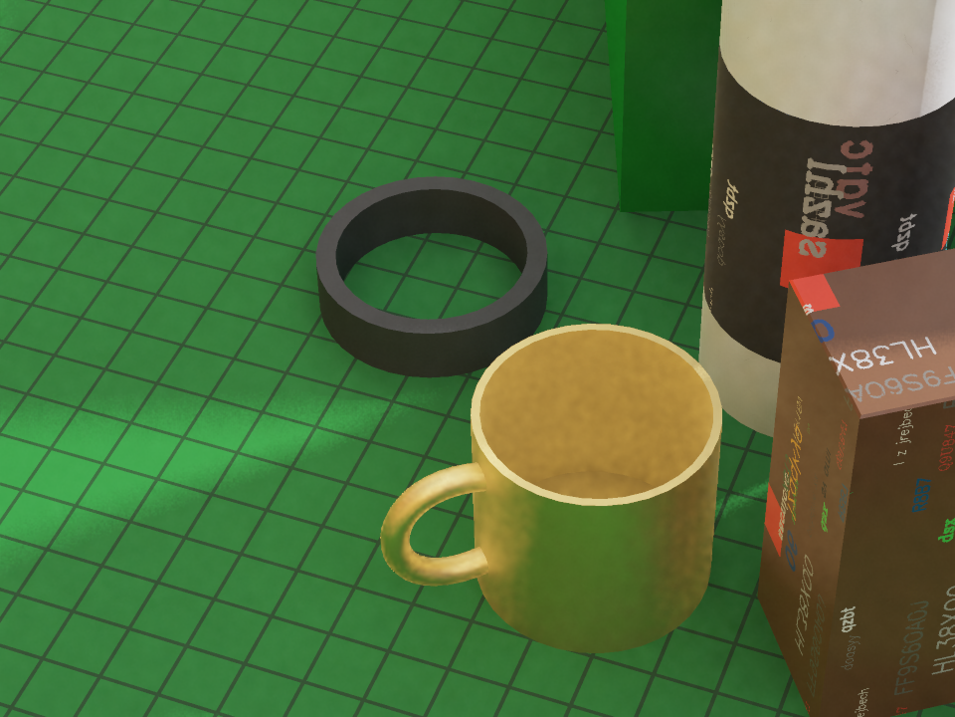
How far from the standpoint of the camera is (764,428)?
0.915m

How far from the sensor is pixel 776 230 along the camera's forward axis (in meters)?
0.845

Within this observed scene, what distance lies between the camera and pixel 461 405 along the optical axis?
0.931m

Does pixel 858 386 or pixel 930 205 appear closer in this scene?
pixel 858 386

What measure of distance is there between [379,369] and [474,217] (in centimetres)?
8.5

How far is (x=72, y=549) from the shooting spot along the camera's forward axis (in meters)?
0.883

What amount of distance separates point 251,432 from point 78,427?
6.7 cm

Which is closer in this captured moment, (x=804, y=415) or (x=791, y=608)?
(x=804, y=415)

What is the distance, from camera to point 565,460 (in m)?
0.894

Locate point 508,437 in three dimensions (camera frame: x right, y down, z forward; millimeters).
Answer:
(11, 28, 867)

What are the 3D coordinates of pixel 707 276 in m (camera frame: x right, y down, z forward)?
(0.086, -0.031, 0.903)

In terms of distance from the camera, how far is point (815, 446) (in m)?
0.757

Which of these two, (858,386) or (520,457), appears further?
(520,457)

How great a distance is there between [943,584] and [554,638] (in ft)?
0.466

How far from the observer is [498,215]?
979 millimetres

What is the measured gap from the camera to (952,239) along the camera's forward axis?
39.07 inches

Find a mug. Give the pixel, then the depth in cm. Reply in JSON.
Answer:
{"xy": [586, 445], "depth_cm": 89.0}

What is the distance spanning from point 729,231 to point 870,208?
0.192 ft
